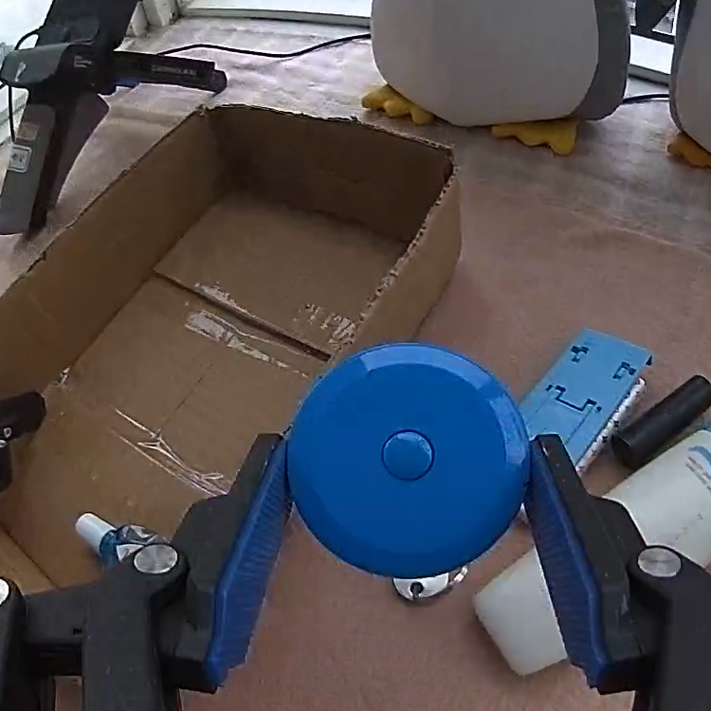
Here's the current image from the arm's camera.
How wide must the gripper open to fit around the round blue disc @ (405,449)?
About 4.8 centimeters
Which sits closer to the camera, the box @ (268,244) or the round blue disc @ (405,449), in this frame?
The round blue disc
